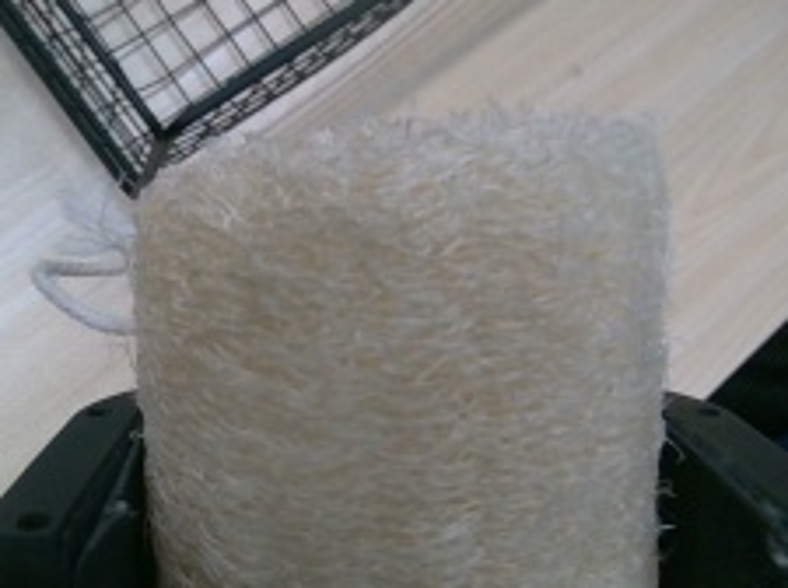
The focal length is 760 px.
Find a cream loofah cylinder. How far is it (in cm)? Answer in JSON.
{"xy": [404, 481], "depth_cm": 6.7}
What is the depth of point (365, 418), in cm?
6.6
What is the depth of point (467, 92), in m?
0.296
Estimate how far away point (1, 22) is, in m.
0.239
